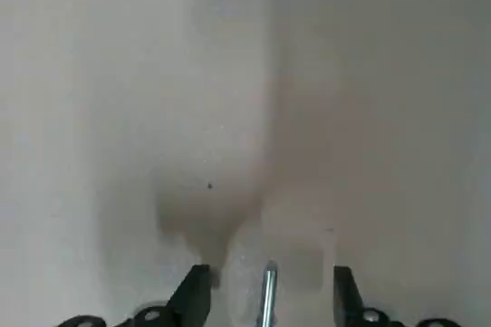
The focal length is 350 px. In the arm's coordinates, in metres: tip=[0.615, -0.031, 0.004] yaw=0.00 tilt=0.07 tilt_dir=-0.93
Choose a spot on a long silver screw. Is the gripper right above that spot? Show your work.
Long silver screw: pixel (265, 302)
Spot straight below the gripper: (273, 271)
Error right in the image ≈ -0.004 m
Error up in the image ≈ -0.015 m
Image right, in the arm's axes = (cos(yaw), sin(yaw)) = (cos(0.00), sin(0.00)) = (1.000, 0.000)
Image up, in the arm's axes = (-sin(yaw), cos(yaw)) = (0.000, 1.000)
Move = error right · image right + error up · image up = -0.004 · (1.000, 0.000) + (-0.015) · (0.000, 1.000) = (-0.004, -0.015) m
New position = tip + move = (0.615, -0.031) + (-0.004, -0.015) = (0.611, -0.046) m
Length of the move = √((-0.004)² + (-0.015)²) = 0.016 m
Lined up (within 0.02 m)? 0.016 < 0.02, so yes
